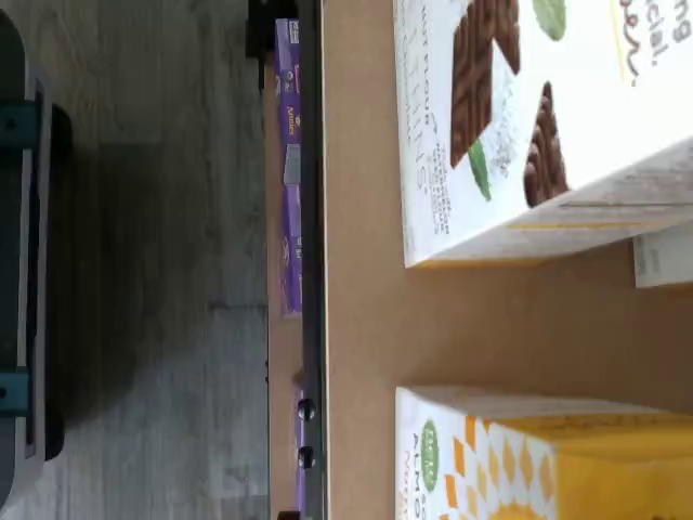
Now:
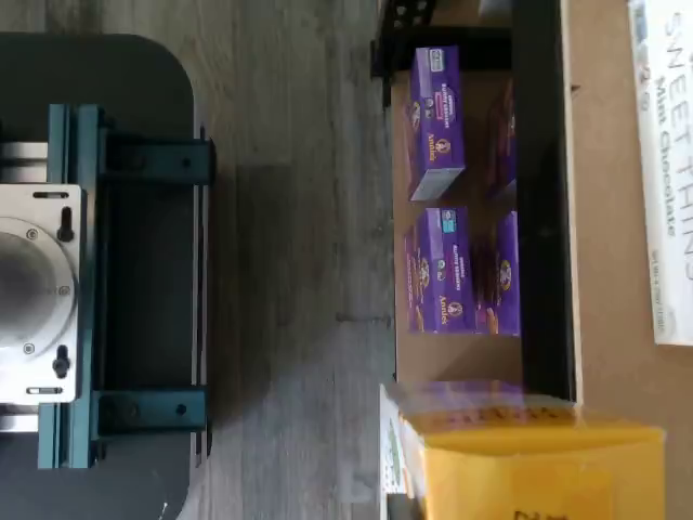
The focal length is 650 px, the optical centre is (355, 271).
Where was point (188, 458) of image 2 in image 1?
[13, 447]
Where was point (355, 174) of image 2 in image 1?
[230, 157]
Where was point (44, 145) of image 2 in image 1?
out of view
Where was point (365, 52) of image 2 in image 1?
[240, 31]
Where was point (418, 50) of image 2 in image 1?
[278, 21]
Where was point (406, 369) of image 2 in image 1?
[278, 356]
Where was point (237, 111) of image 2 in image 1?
[102, 87]
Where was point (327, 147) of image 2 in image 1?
[200, 128]
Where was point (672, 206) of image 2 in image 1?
[409, 115]
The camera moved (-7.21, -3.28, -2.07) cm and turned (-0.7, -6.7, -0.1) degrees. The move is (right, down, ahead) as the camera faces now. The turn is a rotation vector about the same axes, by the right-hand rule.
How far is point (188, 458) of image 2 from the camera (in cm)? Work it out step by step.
Match in image 1: (13, 447)
Lens distortion: small
With the camera's turn undone = (13, 447) rotated by (0.7, 6.7, 0.1) degrees = (105, 429)
Shift in x = 105 - 188 = -83 px
Pixels from centre = 105 - 355 = -250 px
Depth = (focal length · move right - pixels from centre · move ahead) / shift = (650 · (-7.21) - (-250) · (-2.07)) / (-83) = (-4686.5 - 517.5) / (-83) = -5204 / (-83) = 62.7 cm
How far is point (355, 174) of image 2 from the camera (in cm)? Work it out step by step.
Match in image 1: (230, 157)
Lens distortion: small
With the camera's turn undone = (230, 157) rotated by (0.7, 6.7, 0.1) degrees = (307, 150)
Shift in x = 307 - 355 = -48 px
Pixels from centre = 307 - 355 = -48 px
Depth = (focal length · move right - pixels from centre · move ahead) / shift = (650 · (-7.21) - (-48) · (-2.07)) / (-48) = (-4686.5 - 99.36) / (-48) = -4785.86 / (-48) = 99.7 cm
